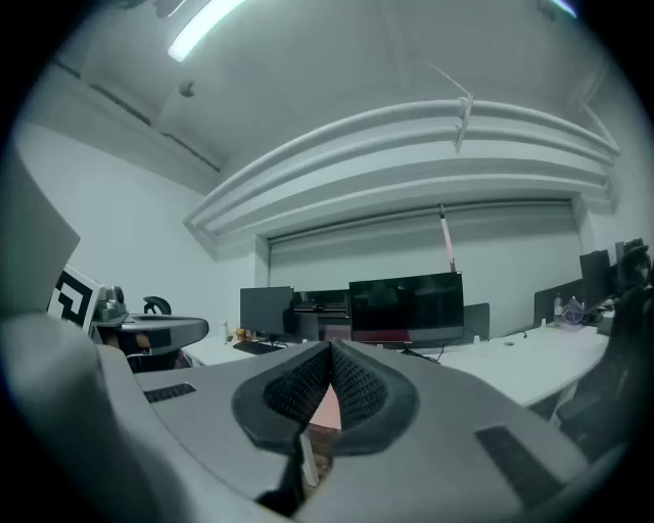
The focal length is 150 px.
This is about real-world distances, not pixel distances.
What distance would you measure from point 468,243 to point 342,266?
1.086m

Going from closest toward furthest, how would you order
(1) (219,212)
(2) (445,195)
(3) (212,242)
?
(2) (445,195)
(1) (219,212)
(3) (212,242)

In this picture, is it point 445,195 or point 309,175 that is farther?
point 309,175

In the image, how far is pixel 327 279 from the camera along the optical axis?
1.416 metres

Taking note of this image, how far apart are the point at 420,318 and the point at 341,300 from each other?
0.879m

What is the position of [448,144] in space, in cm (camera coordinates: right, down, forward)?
(91.1, -92.5, 85.6)

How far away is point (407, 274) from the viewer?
116.8 centimetres

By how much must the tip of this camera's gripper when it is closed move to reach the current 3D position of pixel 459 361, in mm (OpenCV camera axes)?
(670, 450, 479)

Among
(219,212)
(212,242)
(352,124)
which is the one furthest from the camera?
(212,242)

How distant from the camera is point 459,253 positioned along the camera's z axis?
1034 millimetres

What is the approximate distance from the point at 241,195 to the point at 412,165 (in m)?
1.465

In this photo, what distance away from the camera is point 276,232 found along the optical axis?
1575 mm

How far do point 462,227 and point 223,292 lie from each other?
102.09 inches

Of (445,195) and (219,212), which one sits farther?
(219,212)

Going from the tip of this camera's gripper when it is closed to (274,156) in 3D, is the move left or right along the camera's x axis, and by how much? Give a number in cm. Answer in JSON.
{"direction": "left", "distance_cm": 36.3}

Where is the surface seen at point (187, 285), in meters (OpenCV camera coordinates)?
(-1.750, 0.268, 1.503)

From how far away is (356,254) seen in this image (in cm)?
135.3

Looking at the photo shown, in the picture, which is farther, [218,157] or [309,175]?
[218,157]

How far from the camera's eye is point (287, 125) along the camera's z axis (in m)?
1.754

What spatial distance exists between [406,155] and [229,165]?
2760 mm

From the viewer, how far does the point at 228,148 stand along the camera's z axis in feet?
6.550

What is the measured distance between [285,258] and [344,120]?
1339 millimetres

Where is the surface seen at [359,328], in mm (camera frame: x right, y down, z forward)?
(165, 374, 853)

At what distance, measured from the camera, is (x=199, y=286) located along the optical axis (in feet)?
5.383

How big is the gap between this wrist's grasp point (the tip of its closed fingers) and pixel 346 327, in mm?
1376

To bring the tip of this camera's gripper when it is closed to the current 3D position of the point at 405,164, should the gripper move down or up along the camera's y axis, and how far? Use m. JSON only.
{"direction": "up", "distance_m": 0.777}

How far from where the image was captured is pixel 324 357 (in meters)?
0.094
